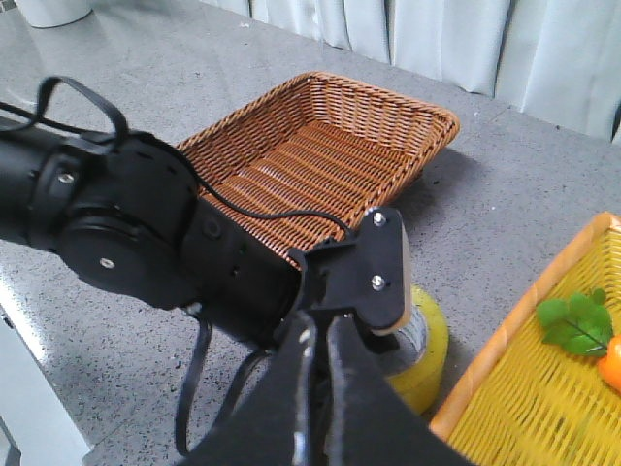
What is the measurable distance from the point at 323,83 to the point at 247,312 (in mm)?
442

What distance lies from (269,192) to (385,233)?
1.012 ft

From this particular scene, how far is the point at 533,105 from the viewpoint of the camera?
61.9cm

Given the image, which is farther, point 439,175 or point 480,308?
point 439,175

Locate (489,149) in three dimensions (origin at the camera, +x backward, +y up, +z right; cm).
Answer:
(-59.0, 9.1, 21.6)

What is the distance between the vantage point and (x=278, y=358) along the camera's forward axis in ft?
0.30

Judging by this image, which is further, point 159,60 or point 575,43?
point 159,60

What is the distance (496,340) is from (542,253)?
0.577 ft

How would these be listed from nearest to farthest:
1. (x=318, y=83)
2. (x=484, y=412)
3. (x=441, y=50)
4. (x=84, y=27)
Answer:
(x=484, y=412), (x=318, y=83), (x=441, y=50), (x=84, y=27)

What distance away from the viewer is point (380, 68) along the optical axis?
76.5 cm

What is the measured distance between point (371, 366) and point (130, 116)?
0.73m

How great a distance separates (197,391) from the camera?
394mm

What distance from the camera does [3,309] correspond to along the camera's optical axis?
1.564ft

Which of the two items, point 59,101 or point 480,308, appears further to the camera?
point 59,101

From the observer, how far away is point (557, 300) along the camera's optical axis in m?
0.35

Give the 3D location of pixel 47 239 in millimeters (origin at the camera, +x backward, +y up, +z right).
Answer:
(-215, -7, -120)

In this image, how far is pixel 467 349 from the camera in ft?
1.30

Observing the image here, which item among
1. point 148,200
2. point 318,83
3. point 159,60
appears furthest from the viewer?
point 159,60

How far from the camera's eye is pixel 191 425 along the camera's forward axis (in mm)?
374

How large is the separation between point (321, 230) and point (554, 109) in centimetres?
34.4

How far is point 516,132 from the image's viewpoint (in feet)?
1.99

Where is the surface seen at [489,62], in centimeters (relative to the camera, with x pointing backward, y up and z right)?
(-64.1, 21.5, 23.5)

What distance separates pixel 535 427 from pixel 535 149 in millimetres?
355
